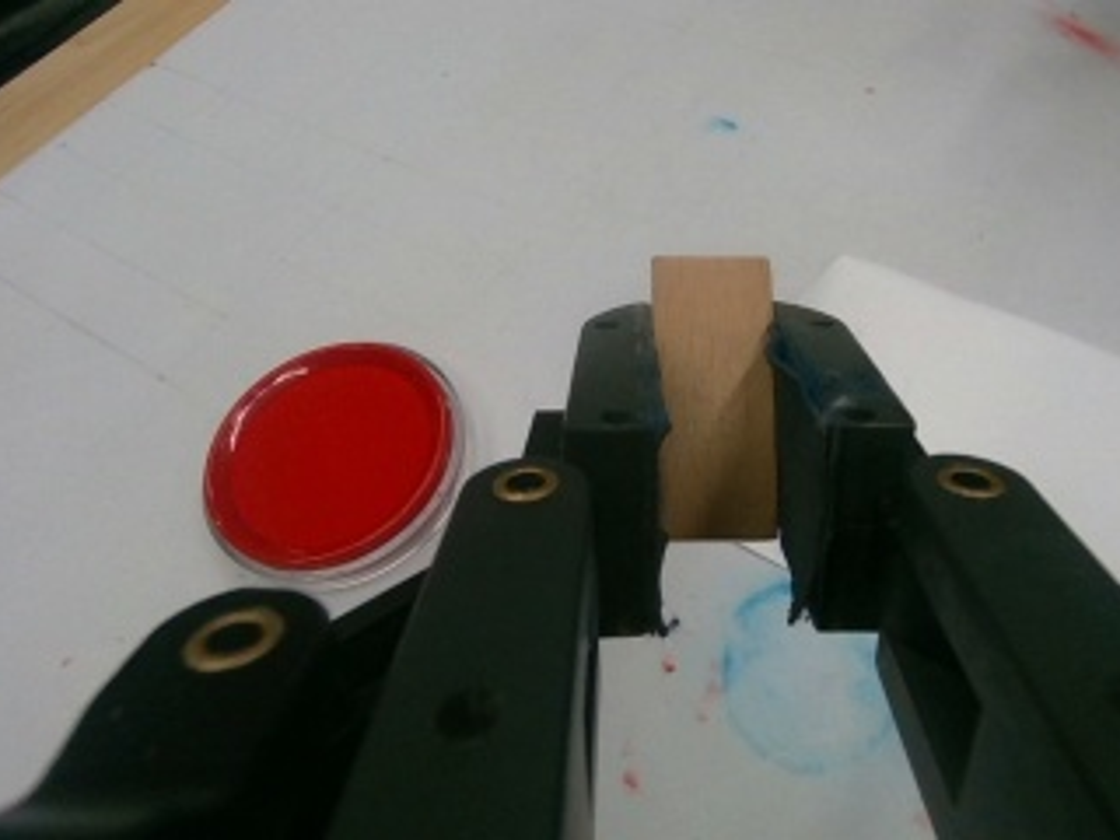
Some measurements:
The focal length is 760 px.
**Question:** Please tell me the depth of the smooth bare wooden block near (712, 397) as seen from the camera. Give it in centimeters.
**Answer:** 10.3

**Question:** For my lab report, what is the width of the glossy red plastic dish near (334, 460) (centimeters)?
**Answer:** 7.8

